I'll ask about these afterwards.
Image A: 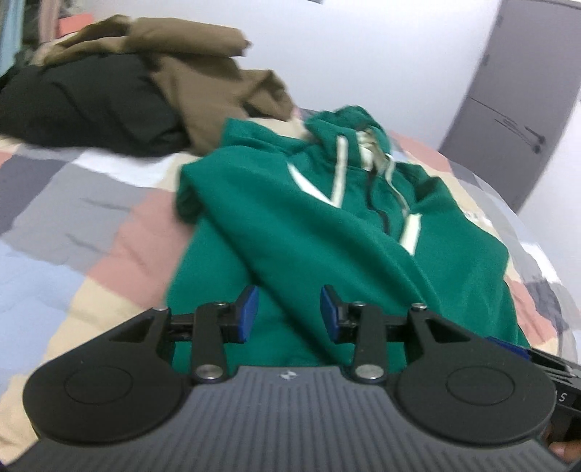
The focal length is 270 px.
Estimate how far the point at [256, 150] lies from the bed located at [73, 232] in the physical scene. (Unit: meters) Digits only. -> 0.265
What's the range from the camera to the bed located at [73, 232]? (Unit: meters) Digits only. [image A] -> 0.251
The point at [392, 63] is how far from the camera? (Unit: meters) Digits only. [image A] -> 1.504
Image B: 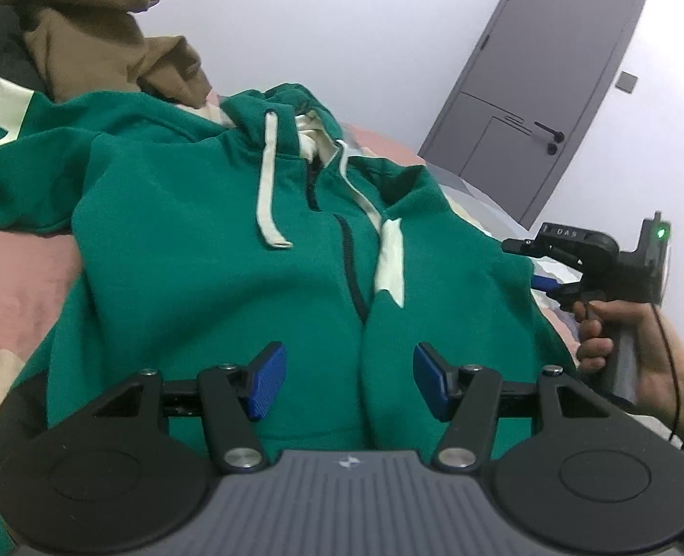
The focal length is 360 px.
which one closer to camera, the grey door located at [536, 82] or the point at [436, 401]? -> point at [436, 401]
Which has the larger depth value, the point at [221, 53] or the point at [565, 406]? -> point at [221, 53]
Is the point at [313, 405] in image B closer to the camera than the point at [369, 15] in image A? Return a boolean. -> true
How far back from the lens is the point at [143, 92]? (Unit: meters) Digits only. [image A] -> 0.381
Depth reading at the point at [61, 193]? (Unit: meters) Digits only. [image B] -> 0.218
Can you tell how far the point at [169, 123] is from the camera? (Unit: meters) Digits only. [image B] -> 0.363
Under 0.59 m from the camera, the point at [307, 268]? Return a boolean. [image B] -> true
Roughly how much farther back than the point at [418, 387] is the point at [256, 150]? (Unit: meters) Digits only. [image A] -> 0.304
